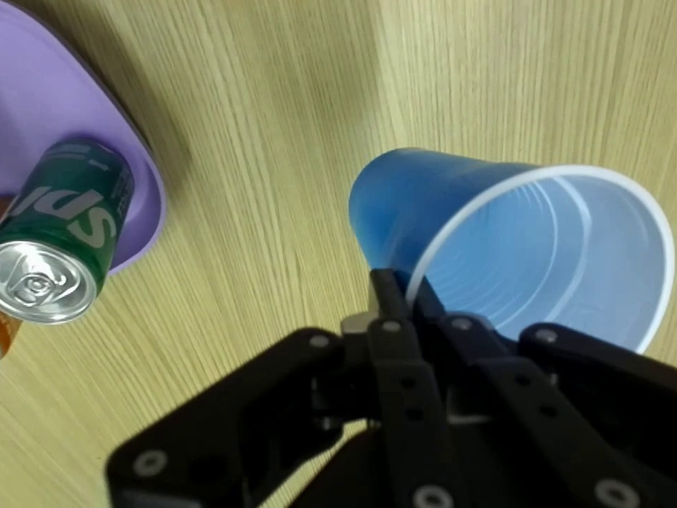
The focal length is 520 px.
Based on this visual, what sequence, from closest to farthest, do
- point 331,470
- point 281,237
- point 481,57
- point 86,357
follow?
point 331,470 → point 481,57 → point 281,237 → point 86,357

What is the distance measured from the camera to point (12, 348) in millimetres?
411

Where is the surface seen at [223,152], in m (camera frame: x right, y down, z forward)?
(-0.074, -0.066, 0.330)

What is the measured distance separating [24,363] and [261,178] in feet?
0.89

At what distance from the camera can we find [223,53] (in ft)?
0.96

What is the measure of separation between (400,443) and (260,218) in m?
0.29

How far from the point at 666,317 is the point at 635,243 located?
35.2 centimetres

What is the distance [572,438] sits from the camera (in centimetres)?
8.6

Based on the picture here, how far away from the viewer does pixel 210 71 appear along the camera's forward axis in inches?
11.77

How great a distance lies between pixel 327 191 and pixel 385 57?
0.310ft

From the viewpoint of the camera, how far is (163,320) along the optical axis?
41.2cm

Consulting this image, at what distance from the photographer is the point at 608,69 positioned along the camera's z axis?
1.062 feet

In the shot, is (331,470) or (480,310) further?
(480,310)

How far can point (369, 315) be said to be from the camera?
0.498ft

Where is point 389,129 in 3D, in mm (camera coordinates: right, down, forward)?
(32, -79, 333)

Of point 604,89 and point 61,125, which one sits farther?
point 604,89

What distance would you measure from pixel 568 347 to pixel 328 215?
10.18 inches

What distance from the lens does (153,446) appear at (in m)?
0.09

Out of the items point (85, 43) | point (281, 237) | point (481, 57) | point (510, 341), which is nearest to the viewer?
point (510, 341)

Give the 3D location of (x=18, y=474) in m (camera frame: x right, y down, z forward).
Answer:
(-0.334, 0.230, 0.518)

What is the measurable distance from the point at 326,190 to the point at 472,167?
19.9cm

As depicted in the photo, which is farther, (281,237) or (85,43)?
(281,237)

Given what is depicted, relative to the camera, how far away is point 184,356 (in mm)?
440
